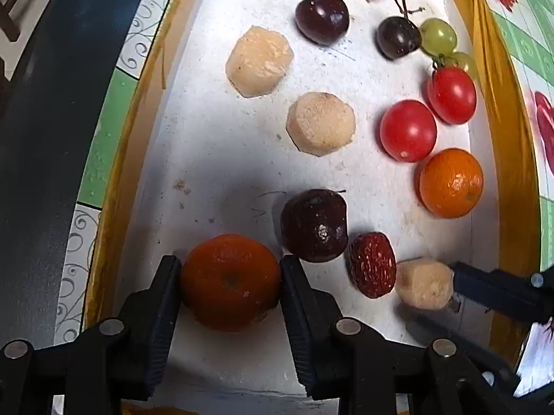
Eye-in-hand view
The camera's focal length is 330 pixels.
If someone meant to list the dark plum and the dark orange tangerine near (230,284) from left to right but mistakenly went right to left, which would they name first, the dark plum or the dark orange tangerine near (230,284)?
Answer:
The dark plum.
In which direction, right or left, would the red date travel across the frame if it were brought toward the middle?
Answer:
Left.
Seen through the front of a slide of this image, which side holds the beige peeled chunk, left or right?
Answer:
Right.
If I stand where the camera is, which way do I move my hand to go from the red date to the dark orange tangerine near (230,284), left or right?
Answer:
Left.
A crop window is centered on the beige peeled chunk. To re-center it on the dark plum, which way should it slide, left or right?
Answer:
Left.
